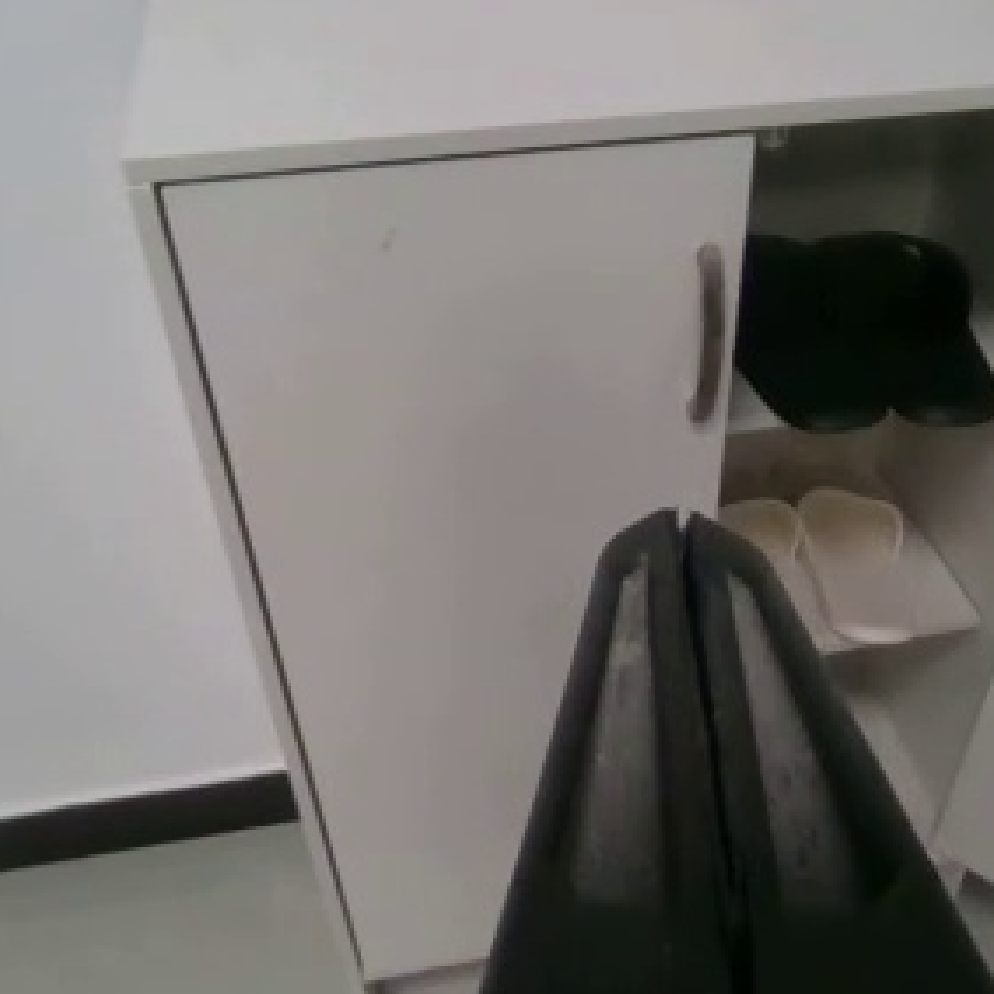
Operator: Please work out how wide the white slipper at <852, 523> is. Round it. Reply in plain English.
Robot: It measures about 3in.
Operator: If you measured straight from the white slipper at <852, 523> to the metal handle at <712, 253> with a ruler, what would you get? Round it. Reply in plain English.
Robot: About 18in, straight-line.
